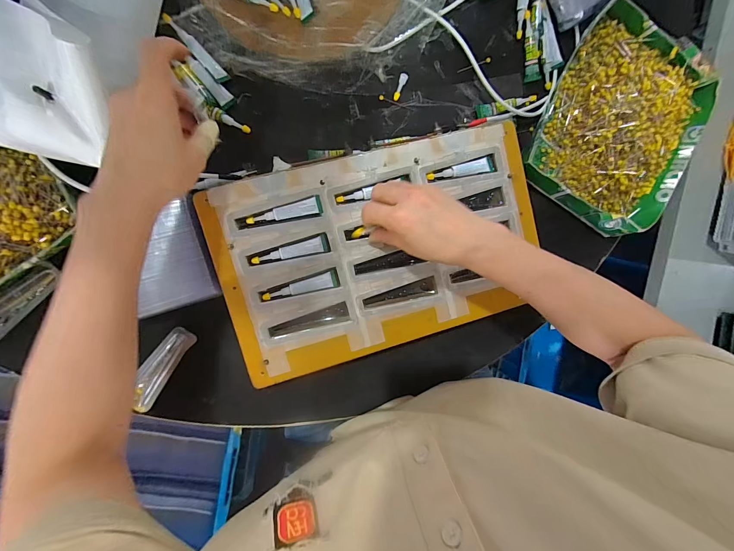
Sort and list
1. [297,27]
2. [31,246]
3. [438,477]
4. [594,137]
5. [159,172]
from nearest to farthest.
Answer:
[438,477]
[159,172]
[31,246]
[297,27]
[594,137]

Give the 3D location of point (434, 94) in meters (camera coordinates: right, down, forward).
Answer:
(0.088, -0.236, 0.421)

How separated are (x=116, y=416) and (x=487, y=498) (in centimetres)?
27.4

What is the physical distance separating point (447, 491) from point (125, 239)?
0.28 meters

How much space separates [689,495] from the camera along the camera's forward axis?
0.553ft

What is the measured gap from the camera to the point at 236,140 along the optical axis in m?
0.38

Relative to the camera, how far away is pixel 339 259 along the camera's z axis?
37.3cm

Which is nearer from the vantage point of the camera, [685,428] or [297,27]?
[685,428]

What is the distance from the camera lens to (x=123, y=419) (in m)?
0.26

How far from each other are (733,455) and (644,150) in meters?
0.43

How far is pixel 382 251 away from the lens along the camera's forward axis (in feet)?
1.25

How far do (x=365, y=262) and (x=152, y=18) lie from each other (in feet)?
1.08

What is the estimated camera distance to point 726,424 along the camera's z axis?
19.1 cm

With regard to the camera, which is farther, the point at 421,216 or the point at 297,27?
the point at 297,27

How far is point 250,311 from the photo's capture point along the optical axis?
1.177 feet

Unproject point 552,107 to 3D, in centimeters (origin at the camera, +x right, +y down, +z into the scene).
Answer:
(25.6, -23.2, 44.5)

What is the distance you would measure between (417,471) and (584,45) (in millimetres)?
568

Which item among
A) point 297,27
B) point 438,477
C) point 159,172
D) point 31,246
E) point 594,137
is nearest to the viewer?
point 438,477

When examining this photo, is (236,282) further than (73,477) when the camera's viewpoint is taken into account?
Yes

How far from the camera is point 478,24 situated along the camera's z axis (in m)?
0.42

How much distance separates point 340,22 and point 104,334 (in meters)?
0.41

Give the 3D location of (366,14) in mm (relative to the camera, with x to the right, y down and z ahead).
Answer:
(-1, -318, 393)

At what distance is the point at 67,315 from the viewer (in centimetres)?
22.7
